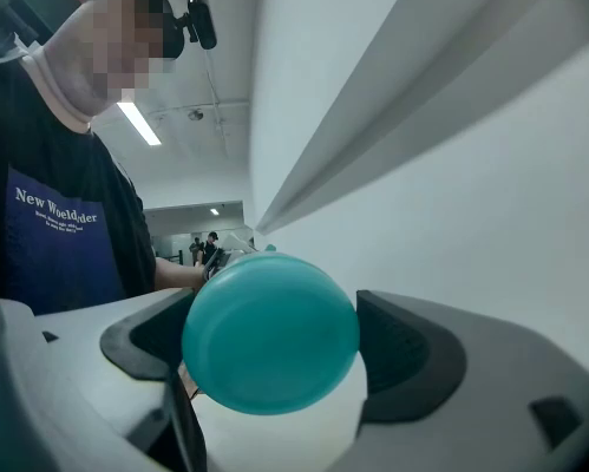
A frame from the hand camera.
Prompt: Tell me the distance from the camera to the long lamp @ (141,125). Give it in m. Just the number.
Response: 1.46

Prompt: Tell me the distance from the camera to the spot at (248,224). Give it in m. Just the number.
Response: 3.36

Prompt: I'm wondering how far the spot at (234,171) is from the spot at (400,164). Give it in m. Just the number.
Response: 3.52

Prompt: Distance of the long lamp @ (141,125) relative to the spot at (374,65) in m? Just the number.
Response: 2.61

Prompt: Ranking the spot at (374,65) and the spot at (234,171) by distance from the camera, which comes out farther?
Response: spot at (234,171)

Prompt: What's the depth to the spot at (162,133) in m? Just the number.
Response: 2.20

